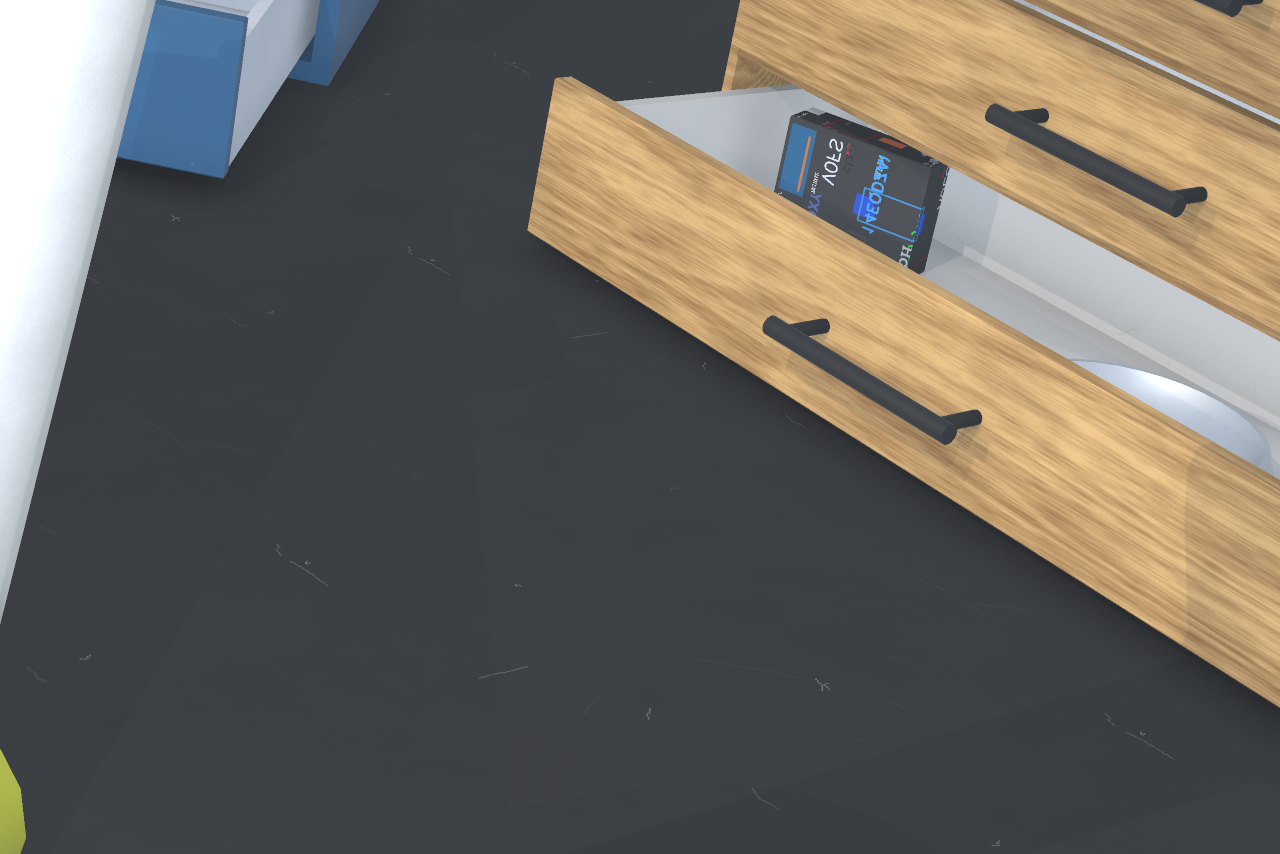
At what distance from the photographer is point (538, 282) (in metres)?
1.631

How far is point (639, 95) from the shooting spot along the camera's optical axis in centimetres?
196.4

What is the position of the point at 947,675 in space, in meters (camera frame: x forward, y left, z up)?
(1.303, -0.139, -0.112)

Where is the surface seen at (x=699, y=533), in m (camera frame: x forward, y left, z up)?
(1.385, -0.029, -0.051)

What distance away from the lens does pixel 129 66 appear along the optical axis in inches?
27.55

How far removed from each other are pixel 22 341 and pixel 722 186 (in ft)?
2.794

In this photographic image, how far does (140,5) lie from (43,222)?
0.059 metres

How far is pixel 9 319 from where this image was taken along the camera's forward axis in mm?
717

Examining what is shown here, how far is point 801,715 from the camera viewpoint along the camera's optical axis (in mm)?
1246

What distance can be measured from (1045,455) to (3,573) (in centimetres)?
72.9

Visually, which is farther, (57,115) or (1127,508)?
(1127,508)

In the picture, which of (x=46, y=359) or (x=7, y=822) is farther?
(x=7, y=822)

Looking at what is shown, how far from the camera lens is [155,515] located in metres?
1.301

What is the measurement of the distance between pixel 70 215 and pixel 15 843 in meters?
0.220

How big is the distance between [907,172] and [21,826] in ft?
3.101

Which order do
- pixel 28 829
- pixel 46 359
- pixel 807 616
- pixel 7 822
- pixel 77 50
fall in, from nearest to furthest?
1. pixel 77 50
2. pixel 46 359
3. pixel 7 822
4. pixel 28 829
5. pixel 807 616

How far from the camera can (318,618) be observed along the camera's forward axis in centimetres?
124.4

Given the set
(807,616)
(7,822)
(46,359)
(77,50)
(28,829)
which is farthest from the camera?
(807,616)

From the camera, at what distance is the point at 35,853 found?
41.44 inches

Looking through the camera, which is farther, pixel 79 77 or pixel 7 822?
pixel 7 822

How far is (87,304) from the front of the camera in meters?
1.492

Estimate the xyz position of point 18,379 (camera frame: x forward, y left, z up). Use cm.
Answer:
(72.8, 15.7, 1.2)
